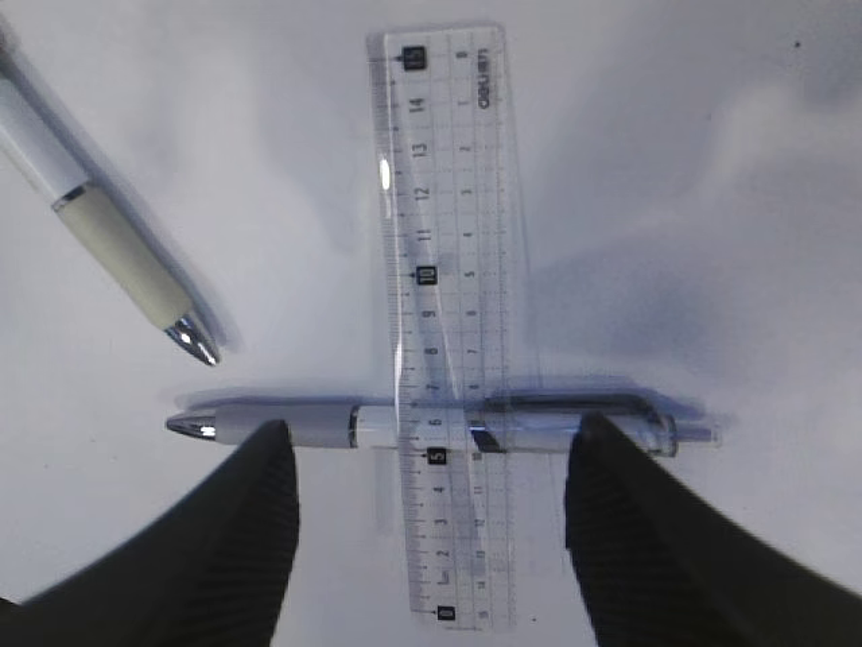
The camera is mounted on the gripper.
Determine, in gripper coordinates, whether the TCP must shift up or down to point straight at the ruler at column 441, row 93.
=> up
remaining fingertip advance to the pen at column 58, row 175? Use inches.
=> 2.5 in
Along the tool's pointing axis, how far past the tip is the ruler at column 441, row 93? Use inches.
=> 2.2 in
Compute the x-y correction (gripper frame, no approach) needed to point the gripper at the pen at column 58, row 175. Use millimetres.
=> 88 mm to the left; 33 mm up
